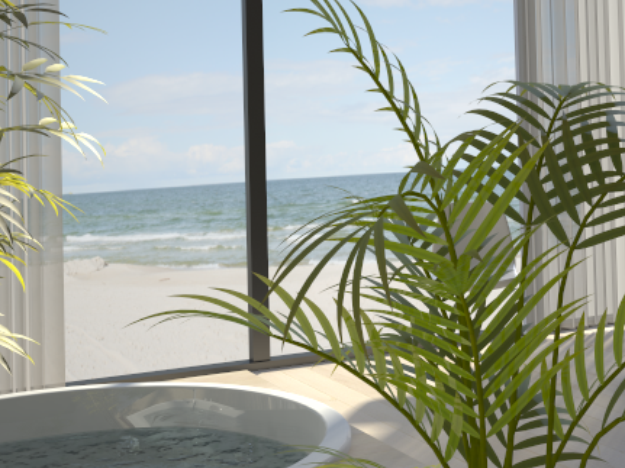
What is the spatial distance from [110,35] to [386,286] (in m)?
14.7

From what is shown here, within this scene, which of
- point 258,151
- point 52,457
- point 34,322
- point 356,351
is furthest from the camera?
point 258,151

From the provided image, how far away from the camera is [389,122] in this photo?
16255 mm

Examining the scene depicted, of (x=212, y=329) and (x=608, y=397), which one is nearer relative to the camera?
(x=608, y=397)

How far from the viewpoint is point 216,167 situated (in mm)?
15967

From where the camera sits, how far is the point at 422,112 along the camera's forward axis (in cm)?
1627

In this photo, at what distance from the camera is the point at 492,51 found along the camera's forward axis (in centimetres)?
1625

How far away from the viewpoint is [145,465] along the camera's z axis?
4.19 metres

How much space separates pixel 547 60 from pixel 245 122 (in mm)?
1468

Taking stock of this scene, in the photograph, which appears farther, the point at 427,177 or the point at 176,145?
the point at 176,145

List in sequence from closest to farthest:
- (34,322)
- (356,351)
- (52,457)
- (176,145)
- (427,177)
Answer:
(427,177) → (356,351) → (52,457) → (34,322) → (176,145)

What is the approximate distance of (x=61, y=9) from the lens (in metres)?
15.3

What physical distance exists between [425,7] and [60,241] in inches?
458

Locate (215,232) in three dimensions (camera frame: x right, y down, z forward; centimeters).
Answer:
(-118, -4, 1605)

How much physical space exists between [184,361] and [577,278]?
10508 mm

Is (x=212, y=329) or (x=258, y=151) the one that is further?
(x=212, y=329)

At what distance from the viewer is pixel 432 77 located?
16.2 meters

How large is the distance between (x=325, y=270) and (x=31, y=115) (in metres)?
11.3

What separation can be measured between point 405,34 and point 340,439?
41.9 feet

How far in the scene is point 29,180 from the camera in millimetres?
5116

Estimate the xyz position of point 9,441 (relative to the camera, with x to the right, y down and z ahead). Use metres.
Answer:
(-1.01, 0.68, 4.58)

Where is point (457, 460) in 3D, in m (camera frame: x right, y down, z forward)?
(0.46, 0.70, 4.13)

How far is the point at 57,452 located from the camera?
4403 mm
